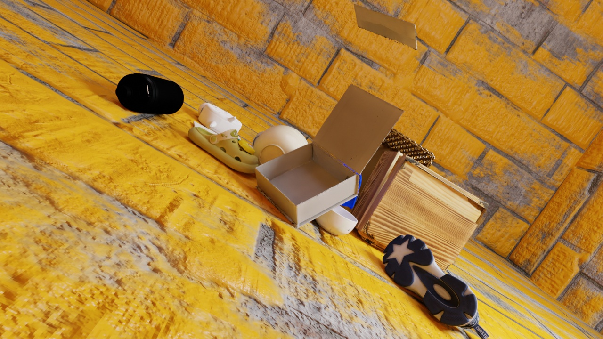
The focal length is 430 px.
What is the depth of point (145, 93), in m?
0.952
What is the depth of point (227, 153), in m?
0.980
